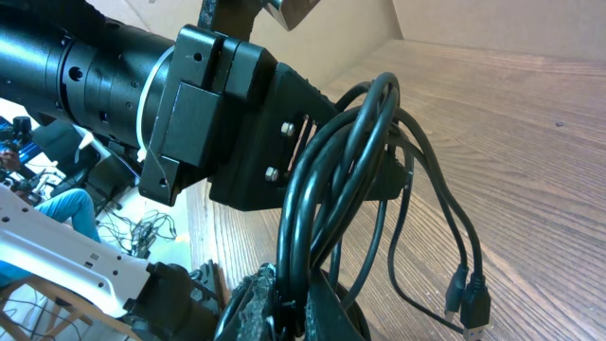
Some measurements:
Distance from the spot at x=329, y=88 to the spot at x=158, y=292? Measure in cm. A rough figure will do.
73 cm
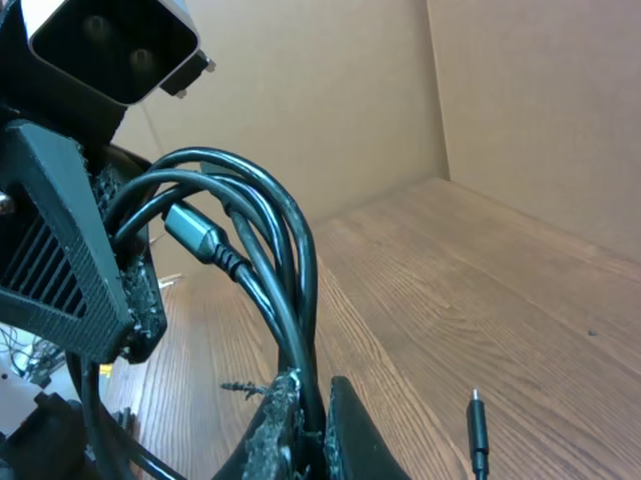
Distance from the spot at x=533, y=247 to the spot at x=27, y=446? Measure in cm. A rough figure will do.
72 cm
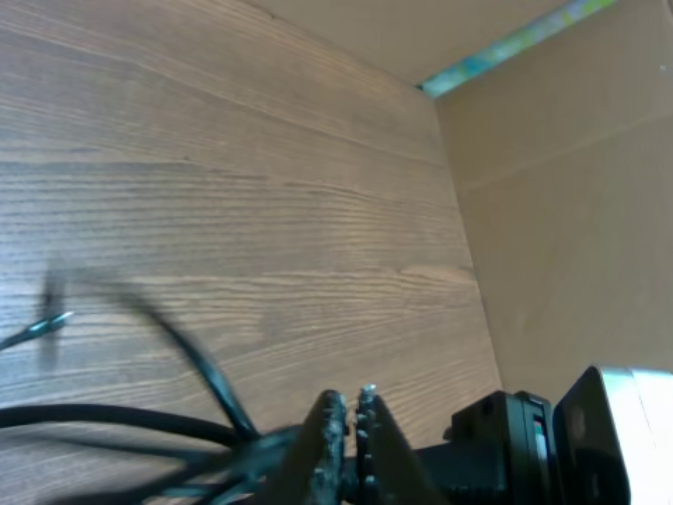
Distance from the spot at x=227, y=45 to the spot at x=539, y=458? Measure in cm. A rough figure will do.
56 cm
